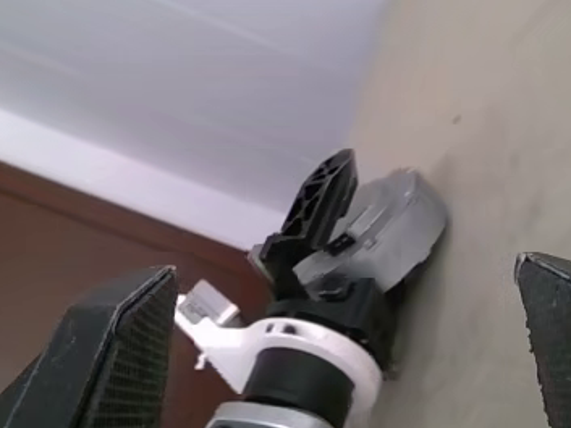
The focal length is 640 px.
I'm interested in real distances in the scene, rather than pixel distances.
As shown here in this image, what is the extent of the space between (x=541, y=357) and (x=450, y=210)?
9.56 inches

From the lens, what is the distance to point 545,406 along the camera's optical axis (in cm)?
9.8

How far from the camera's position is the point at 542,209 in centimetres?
24.2

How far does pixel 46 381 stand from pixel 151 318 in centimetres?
2.3

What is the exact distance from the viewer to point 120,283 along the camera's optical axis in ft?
0.301

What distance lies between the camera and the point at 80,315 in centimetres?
7.7

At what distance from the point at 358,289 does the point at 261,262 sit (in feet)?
0.159

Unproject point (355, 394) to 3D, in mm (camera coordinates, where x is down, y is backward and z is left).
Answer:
(78, -273, -30)

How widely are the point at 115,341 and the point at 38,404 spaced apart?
0.012 meters

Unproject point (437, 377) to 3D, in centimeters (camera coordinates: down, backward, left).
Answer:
(7.3, -28.3, -6.8)

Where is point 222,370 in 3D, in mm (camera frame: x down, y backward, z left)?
(74, -301, 30)

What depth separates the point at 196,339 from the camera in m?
0.307

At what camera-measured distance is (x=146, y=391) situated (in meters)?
0.084

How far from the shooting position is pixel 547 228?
234 mm

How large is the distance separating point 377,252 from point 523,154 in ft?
0.255

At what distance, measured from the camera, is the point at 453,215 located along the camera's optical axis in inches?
12.99

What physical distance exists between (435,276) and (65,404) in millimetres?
280

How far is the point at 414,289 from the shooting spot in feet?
1.130
